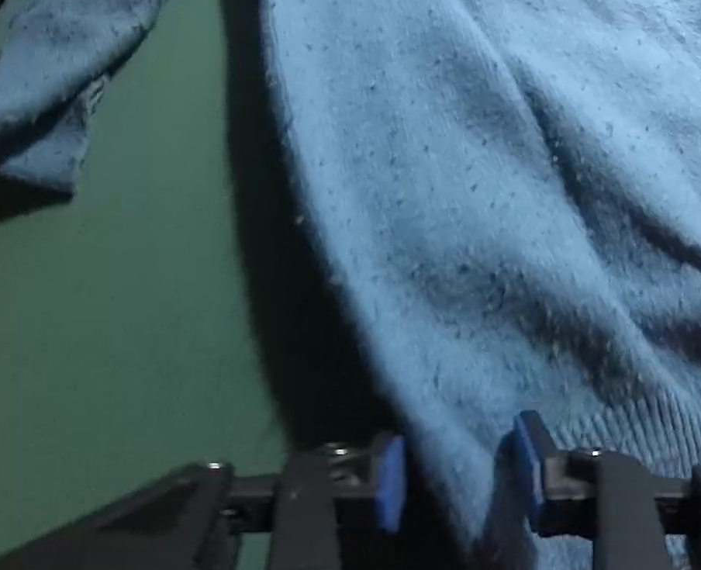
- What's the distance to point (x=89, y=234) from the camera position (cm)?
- I'd estimate 21.0 cm.
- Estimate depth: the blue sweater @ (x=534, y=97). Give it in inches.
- It's roughly 8.2 in from the lens.
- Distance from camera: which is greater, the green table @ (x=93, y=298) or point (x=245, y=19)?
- I'd go with point (x=245, y=19).
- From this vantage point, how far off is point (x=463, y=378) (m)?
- It's about 0.162 m away.
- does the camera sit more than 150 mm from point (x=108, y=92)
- yes
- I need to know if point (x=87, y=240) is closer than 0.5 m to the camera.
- yes
